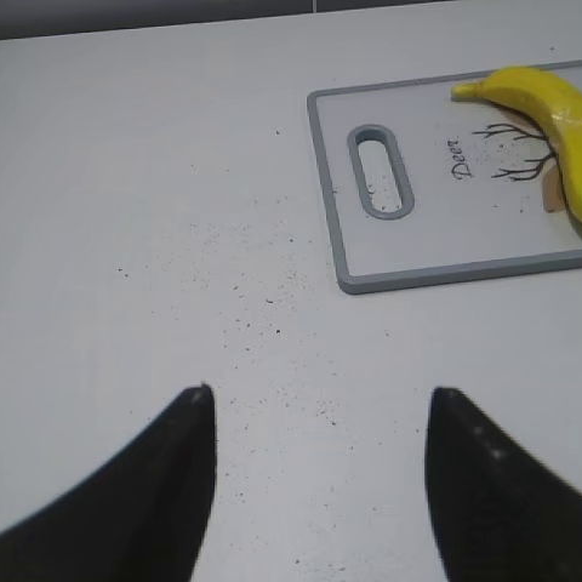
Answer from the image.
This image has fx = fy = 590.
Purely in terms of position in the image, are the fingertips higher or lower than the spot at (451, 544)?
higher
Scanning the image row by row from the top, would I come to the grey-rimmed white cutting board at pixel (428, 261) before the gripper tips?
yes
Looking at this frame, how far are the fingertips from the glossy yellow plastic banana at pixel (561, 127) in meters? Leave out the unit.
0.408
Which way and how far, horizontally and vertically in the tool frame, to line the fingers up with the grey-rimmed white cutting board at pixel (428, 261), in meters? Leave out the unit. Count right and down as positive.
(0.078, 0.065)
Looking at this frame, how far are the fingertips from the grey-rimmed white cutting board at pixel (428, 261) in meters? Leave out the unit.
0.307
